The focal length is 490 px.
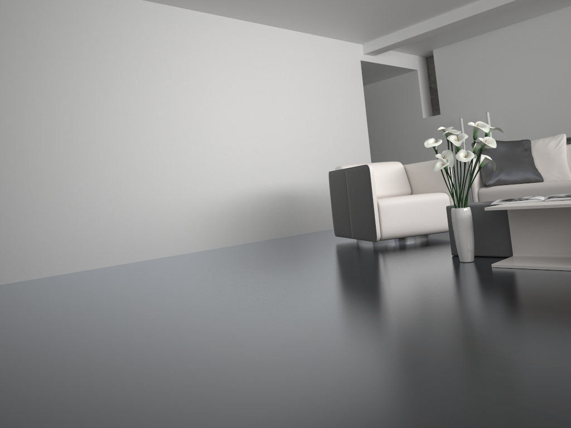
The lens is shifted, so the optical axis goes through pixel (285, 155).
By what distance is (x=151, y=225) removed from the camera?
4.58 metres

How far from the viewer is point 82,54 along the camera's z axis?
435 centimetres

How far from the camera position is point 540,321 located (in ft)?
5.20

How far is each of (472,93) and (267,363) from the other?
654 cm

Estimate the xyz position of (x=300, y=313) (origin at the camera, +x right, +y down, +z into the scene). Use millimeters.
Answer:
(62, 639, 1980)

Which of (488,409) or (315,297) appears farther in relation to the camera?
(315,297)

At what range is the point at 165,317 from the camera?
2124mm

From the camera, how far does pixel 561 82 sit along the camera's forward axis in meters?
6.25

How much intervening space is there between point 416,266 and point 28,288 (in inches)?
103

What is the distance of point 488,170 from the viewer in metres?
4.54

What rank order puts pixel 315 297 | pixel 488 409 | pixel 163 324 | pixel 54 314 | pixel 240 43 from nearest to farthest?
pixel 488 409 < pixel 163 324 < pixel 315 297 < pixel 54 314 < pixel 240 43

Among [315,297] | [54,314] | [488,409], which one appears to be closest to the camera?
[488,409]

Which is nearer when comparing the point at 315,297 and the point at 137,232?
the point at 315,297

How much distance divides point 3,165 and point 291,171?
9.89 feet

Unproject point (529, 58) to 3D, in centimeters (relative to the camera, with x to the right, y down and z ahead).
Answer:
(325, -129, 654)

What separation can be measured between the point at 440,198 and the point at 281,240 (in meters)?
1.88

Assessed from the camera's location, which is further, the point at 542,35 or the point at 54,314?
the point at 542,35

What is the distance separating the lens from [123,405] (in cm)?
121

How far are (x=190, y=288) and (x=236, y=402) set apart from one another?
169 centimetres

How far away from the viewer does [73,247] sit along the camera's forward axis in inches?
162

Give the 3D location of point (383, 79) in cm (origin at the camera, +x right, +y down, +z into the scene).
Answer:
(166, -128, 834)

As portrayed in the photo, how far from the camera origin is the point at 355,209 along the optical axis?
411cm

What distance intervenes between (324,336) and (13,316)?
1730mm
